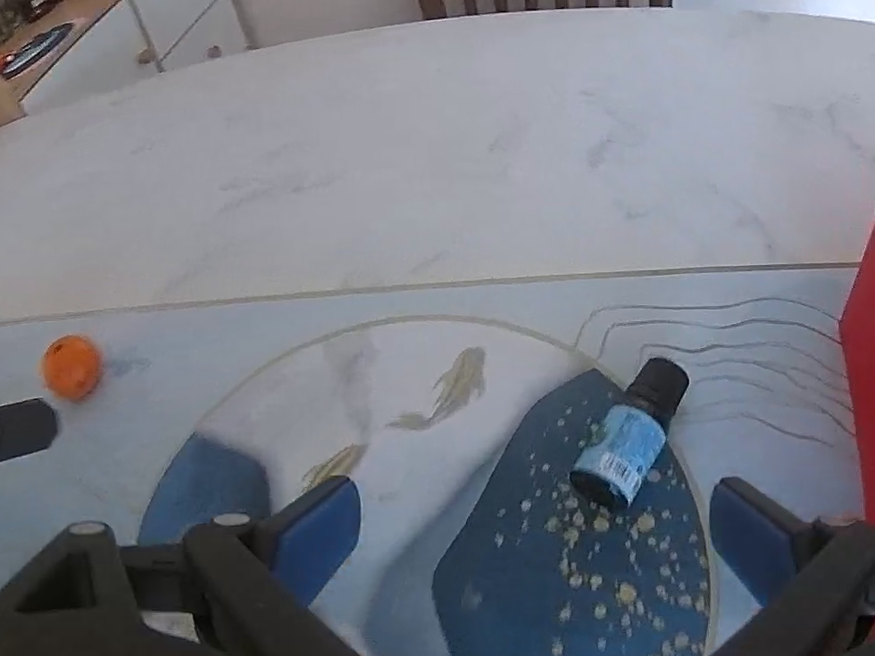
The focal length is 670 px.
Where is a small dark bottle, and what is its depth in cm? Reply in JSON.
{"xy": [608, 473], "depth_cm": 23.3}
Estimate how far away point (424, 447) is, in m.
0.275
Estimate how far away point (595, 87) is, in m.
0.428
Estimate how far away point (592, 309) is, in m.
0.311
